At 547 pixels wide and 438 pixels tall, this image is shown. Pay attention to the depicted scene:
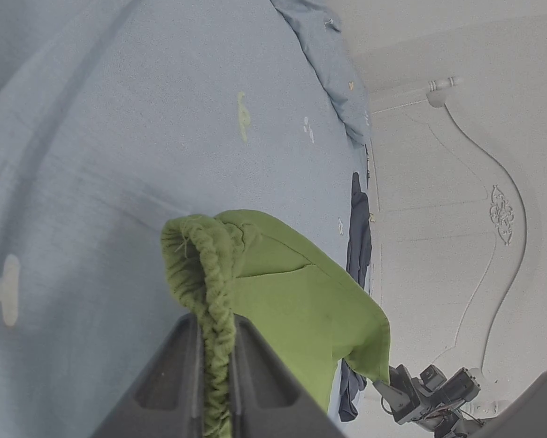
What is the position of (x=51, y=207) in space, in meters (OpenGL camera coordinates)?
(-0.088, 0.002, -0.072)

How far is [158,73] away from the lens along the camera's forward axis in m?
0.126

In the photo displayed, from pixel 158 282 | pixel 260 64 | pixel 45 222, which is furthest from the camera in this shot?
pixel 260 64

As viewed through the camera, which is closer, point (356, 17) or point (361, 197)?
point (361, 197)

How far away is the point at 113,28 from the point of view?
0.093m

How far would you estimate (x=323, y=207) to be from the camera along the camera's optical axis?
1.391 ft

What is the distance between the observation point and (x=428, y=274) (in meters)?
0.881

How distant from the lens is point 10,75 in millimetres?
49

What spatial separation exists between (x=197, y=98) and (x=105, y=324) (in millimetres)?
158

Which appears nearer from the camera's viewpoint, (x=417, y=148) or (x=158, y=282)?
(x=158, y=282)

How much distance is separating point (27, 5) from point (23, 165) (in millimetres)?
83

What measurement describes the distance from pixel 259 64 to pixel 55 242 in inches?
11.13

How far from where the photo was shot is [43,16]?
57 mm

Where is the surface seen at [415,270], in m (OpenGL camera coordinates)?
(0.552, -0.205, -0.910)

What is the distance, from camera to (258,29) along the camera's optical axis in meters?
0.273

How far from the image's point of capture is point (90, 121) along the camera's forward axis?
0.087 m

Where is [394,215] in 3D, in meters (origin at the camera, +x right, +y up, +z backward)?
(0.515, 0.005, -1.018)

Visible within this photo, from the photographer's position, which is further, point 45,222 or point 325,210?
point 325,210

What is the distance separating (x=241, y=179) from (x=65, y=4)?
0.175 meters

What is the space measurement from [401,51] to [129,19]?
1.772 m

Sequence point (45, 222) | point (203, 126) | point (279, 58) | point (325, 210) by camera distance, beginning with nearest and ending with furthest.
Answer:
point (45, 222), point (203, 126), point (279, 58), point (325, 210)

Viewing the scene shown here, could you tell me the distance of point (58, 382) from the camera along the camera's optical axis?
0.069 metres

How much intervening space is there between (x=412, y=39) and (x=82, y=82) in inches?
76.06
